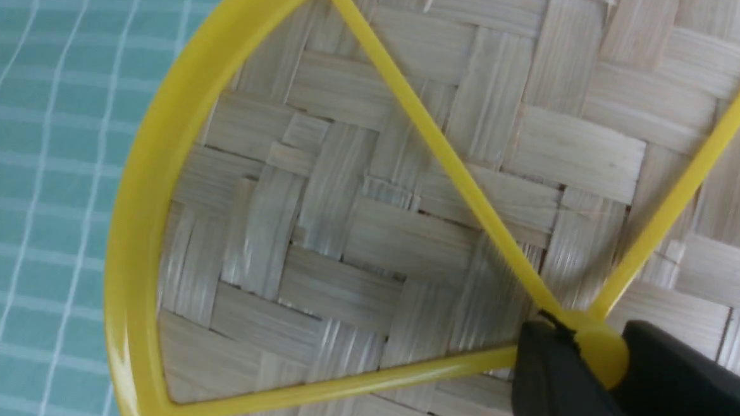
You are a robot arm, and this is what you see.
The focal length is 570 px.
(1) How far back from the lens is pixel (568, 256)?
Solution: Approx. 14.3 cm.
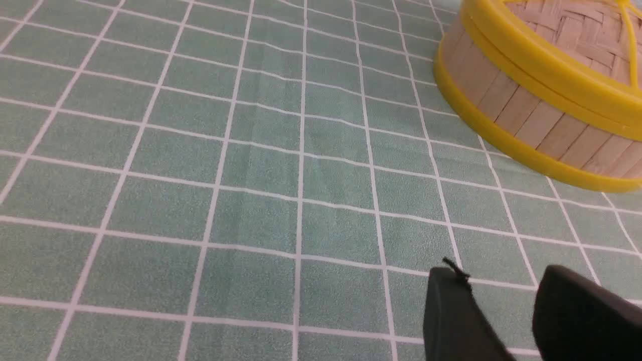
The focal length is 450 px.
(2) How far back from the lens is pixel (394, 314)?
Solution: Approx. 22.7 cm.
